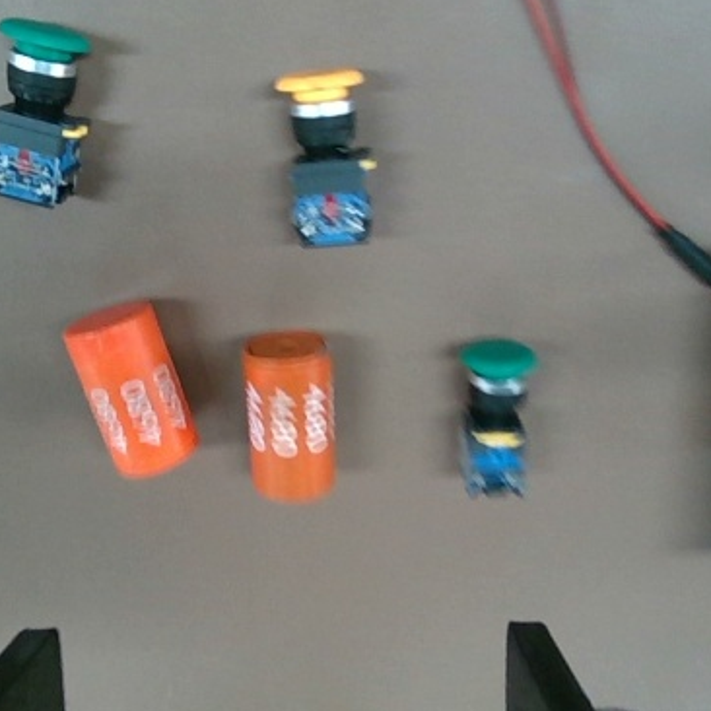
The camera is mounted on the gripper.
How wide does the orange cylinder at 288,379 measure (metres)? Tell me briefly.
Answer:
Measured across, the orange cylinder at 288,379 comes to 0.042 m.
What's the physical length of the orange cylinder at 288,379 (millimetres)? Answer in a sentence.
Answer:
End to end, the orange cylinder at 288,379 spans about 89 mm.
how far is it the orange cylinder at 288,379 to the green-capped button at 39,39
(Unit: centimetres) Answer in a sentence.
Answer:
The orange cylinder at 288,379 and the green-capped button at 39,39 sit about 18.9 cm from each other.
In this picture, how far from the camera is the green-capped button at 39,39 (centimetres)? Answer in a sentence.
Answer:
The camera is separated from the green-capped button at 39,39 by 32.9 cm.
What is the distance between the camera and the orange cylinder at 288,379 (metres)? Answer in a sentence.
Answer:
Relative to the camera, the orange cylinder at 288,379 sits at a depth of 0.366 m.
